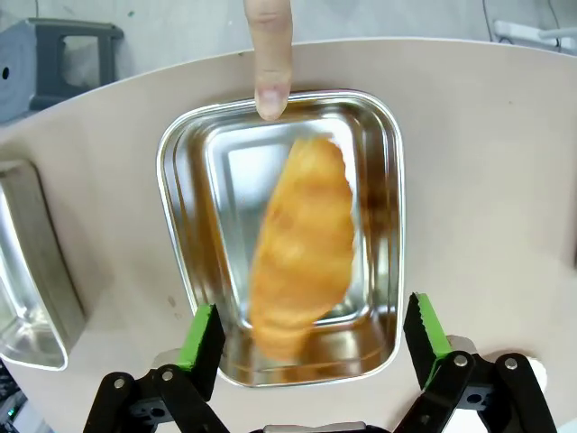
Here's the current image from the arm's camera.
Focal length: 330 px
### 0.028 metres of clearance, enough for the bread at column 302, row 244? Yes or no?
No

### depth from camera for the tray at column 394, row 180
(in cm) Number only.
16.7

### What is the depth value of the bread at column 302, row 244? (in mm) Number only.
167

